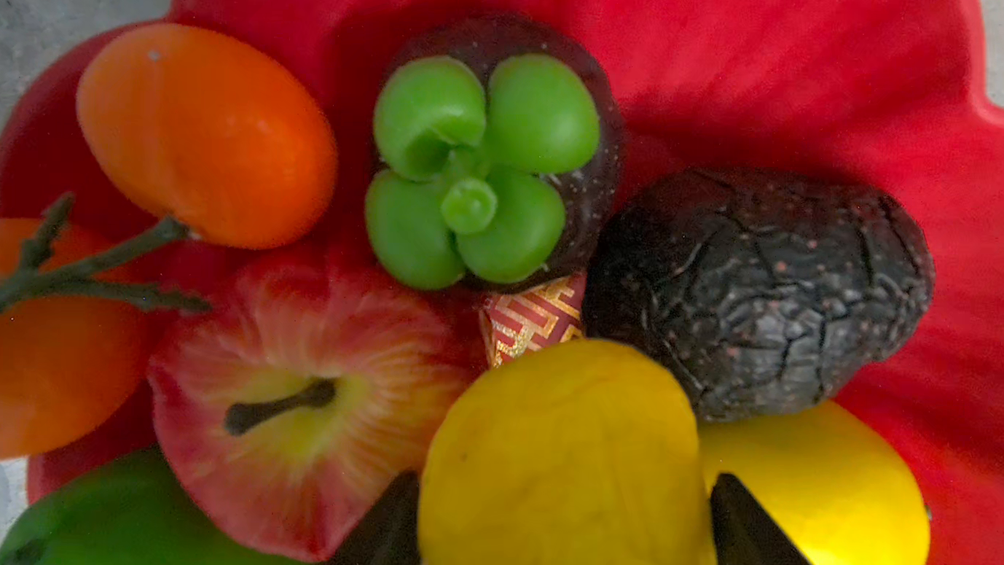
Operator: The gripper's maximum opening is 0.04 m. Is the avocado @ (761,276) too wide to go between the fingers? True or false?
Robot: true
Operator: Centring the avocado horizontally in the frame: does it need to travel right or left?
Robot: left
